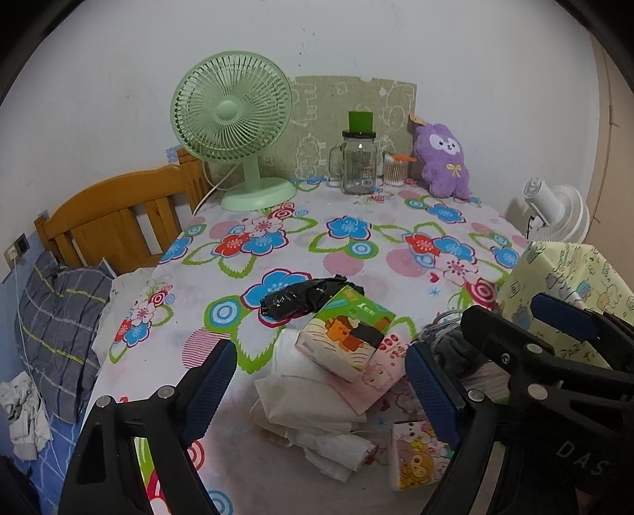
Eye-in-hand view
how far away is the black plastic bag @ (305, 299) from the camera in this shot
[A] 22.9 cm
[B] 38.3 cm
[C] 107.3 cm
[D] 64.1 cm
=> A
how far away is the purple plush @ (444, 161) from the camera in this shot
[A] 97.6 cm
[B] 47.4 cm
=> B
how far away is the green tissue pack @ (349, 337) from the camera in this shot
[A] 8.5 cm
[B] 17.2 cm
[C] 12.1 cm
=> B
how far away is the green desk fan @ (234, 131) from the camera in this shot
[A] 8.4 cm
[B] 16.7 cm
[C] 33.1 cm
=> C
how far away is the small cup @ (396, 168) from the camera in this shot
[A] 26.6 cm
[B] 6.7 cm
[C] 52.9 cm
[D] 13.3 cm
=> C
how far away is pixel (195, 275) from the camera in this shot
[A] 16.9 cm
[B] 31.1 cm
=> B
